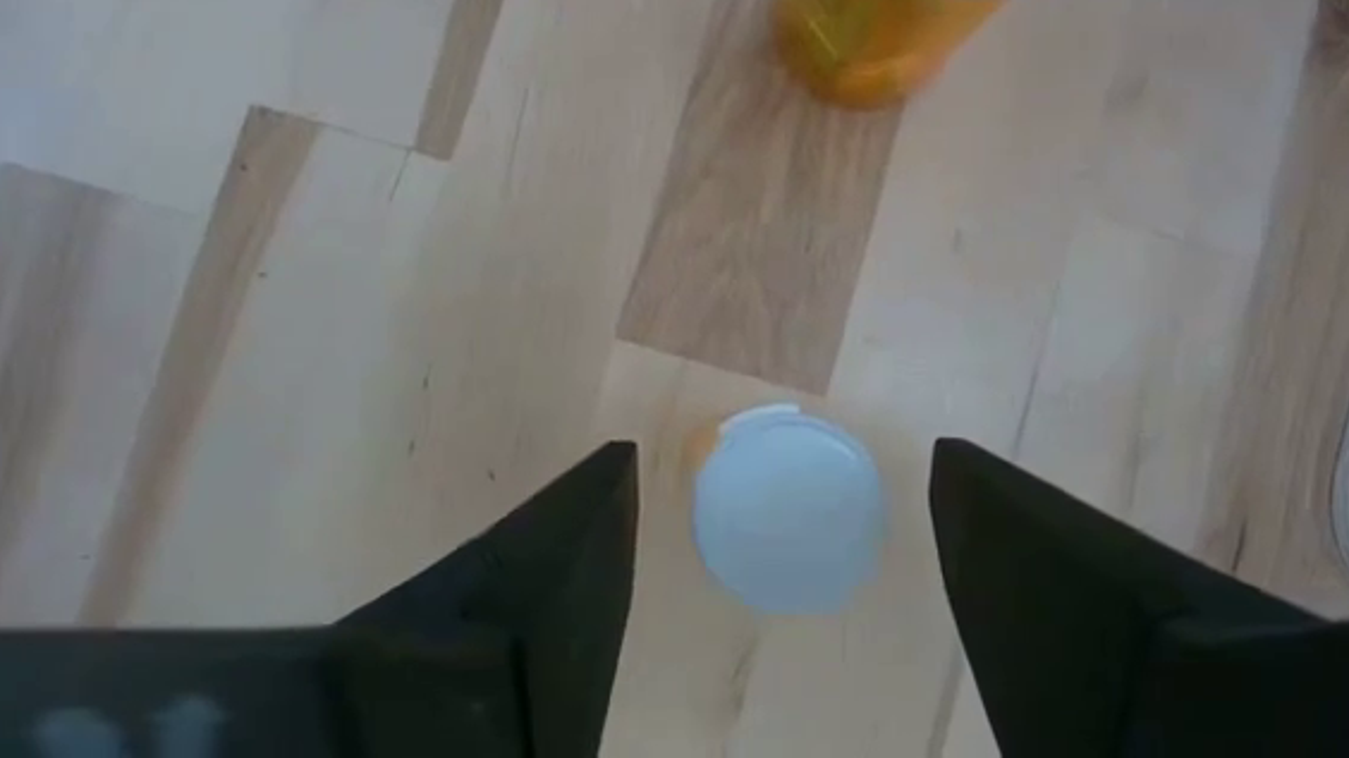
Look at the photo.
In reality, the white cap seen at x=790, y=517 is 2.4 cm wide.
